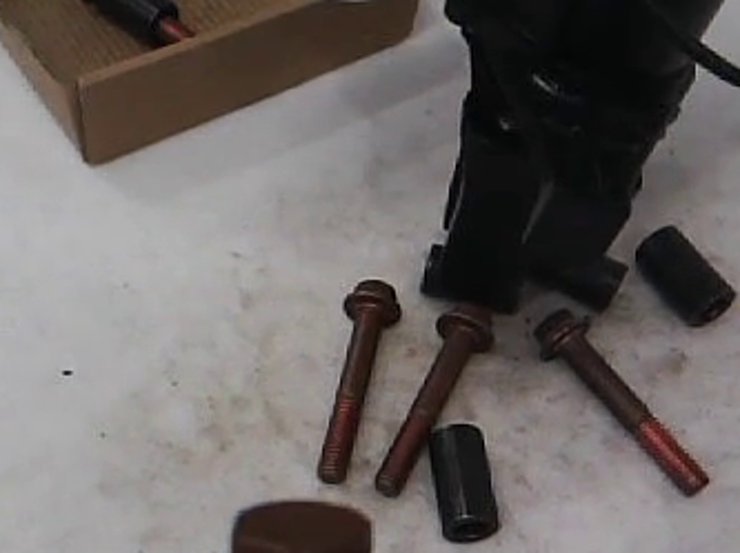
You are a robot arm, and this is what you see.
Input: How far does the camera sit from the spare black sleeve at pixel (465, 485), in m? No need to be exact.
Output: approx. 0.34 m
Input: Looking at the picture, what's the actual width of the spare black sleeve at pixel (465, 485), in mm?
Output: approx. 18 mm
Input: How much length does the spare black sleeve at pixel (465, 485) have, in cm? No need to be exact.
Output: approx. 4 cm
